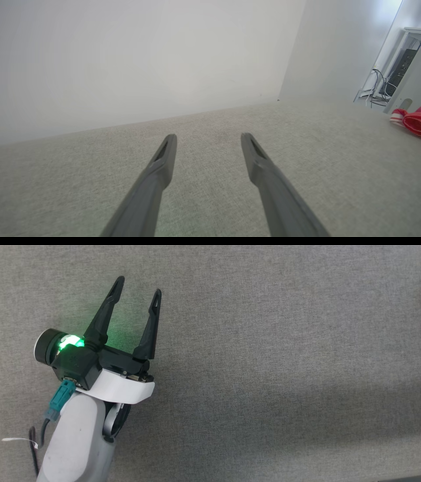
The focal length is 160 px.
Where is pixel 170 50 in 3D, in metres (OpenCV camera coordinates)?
(-0.095, -0.150, 0.395)

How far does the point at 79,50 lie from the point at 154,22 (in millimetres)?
159

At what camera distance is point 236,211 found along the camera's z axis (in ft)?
0.468

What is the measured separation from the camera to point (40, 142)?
22.3cm

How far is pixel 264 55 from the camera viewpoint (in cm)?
55.5

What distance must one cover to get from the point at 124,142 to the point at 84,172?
0.062 meters

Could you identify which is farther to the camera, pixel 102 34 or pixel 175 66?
pixel 175 66

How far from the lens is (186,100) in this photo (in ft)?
1.553

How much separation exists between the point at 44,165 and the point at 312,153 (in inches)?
13.24

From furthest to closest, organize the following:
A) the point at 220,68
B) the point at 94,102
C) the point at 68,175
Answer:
1. the point at 220,68
2. the point at 94,102
3. the point at 68,175

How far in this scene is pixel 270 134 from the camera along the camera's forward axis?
25.8cm

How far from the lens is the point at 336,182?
175 mm

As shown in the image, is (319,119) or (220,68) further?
(220,68)

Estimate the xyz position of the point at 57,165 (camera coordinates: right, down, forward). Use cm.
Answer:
(-17.8, 6.2, 18.4)

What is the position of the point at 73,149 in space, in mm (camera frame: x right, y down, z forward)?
(-181, 49, 211)

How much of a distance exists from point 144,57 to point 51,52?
16.6 cm

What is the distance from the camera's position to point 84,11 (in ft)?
0.937

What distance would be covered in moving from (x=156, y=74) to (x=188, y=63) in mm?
90

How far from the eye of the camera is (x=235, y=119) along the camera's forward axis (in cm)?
30.2

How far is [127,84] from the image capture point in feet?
1.237

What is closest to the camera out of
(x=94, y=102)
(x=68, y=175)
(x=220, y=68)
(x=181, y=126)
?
(x=68, y=175)

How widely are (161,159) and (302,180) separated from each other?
0.165 m
